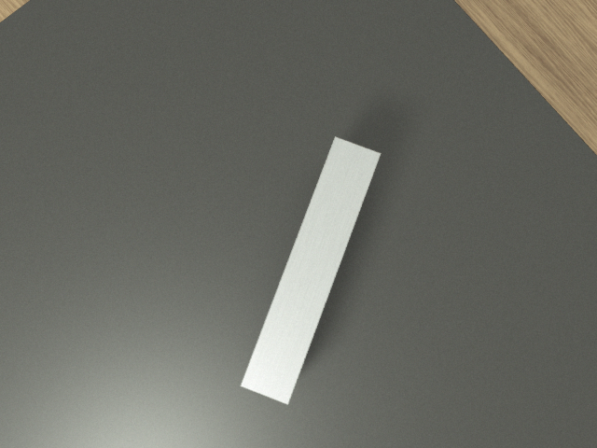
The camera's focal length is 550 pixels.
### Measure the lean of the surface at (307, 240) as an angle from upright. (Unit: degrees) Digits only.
90

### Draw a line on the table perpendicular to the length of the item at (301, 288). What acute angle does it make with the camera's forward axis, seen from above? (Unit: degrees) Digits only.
69

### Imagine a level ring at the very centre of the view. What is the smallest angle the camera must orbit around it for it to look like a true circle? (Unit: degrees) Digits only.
7

